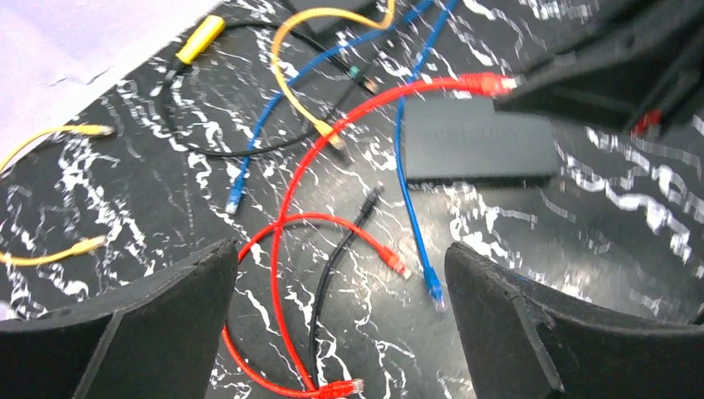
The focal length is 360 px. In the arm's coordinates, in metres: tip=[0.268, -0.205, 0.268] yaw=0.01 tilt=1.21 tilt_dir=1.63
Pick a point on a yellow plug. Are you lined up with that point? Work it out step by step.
Yellow plug: pixel (321, 124)
Going straight down, the gripper lands at: (375, 294)
Offset right in the picture ≈ -0.057 m
Offset up in the picture ≈ 0.193 m
Picture right, in the arm's axes = (cos(yaw), sin(yaw)) = (cos(0.01), sin(0.01)) = (1.000, 0.010)
Picture up, in the arm's axes = (-sin(yaw), cos(yaw)) = (-0.010, 1.000)
Move = offset right × picture right + offset up × picture up = -0.057 × (1.000, 0.010) + 0.193 × (-0.010, 1.000) = (-0.059, 0.192) m
Target = tip + move = (0.268, -0.205) + (-0.059, 0.192) = (0.209, -0.013) m
Length of the move = √((-0.059)² + 0.192²) = 0.201 m
Lined up (within 0.02 m)? 0.201 ≥ 0.02, so no
